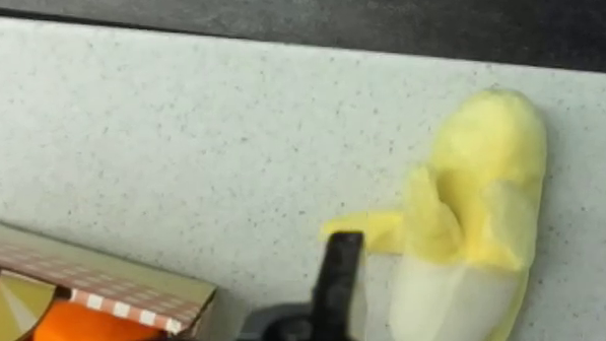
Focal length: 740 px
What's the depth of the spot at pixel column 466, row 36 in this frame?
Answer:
Approx. 128cm.
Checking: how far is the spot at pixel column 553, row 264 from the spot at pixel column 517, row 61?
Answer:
Approx. 97cm.
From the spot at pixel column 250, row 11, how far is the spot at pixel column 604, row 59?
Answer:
Approx. 64cm.
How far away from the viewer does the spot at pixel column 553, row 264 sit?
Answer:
Approx. 35cm.
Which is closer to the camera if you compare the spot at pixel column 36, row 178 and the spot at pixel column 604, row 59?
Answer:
The spot at pixel column 36, row 178.
